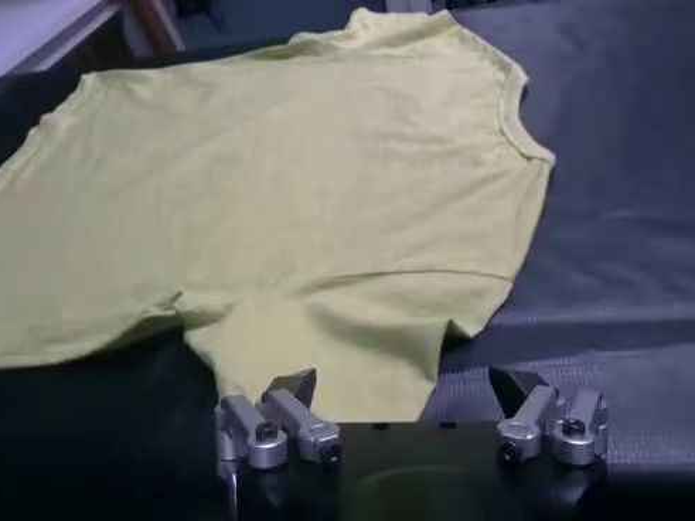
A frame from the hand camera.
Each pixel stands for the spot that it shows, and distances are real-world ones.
**Question:** distance the point at <53, 426> and the point at <105, 187>
Roughly is fine. Use a full sentence.
**Answer:** The 3D distance between the point at <53, 426> and the point at <105, 187> comes to 0.27 metres.

**Question:** What depth does the camera see the point at <423, 88> at? Roughly is fine. Use a full sentence.
**Answer:** Looking through the camera, the point at <423, 88> is about 0.52 metres away.

**Question:** Work out how far the point at <79, 418> is from the point at <423, 88>. Roughly is fine. Use a full sentence.
**Answer:** The point at <423, 88> lies at a distance from the point at <79, 418> of about 0.44 metres.

